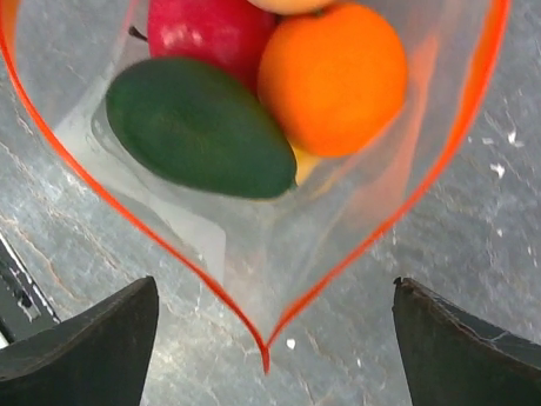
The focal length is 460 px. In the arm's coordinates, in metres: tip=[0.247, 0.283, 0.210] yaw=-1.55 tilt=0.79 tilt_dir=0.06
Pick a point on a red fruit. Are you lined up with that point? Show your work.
Red fruit: at (200, 19)
Going straight down, the gripper lands at: (288, 227)
Offset right in the image ≈ -0.041 m
Offset up in the image ≈ 0.114 m
Image right, in the arm's axes = (cos(yaw), sin(yaw)) = (cos(-1.55), sin(-1.55)) = (0.021, -1.000)
Image up, in the arm's axes = (-sin(yaw), cos(yaw)) = (1.000, 0.021)
Move = offset right * image right + offset up * image up = -0.041 * (0.021, -1.000) + 0.114 * (1.000, 0.021) = (0.113, 0.043) m
New position = tip + move = (0.247, 0.283) + (0.113, 0.043) = (0.360, 0.326) m
Distance to move = sqrt(0.113^2 + 0.043^2) = 0.121 m
Lined up (within 0.02 m)? 0.121 >= 0.02, so no
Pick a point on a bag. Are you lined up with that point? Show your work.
Bag: at (265, 254)
Going straight down, the gripper lands at: (288, 227)
Offset right in the image ≈ -0.017 m
Offset up in the image ≈ -0.021 m
Image right, in the arm's axes = (cos(yaw), sin(yaw)) = (cos(-1.55), sin(-1.55)) = (0.021, -1.000)
Image up, in the arm's axes = (-sin(yaw), cos(yaw)) = (1.000, 0.021)
Move = offset right * image right + offset up * image up = -0.017 * (0.021, -1.000) + (-0.021) * (1.000, 0.021) = (-0.021, 0.017) m
New position = tip + move = (0.247, 0.283) + (-0.021, 0.017) = (0.226, 0.300) m
Distance to move = sqrt((-0.021)^2 + 0.017^2) = 0.027 m
Lined up (within 0.02 m)? 0.027 >= 0.02, so no
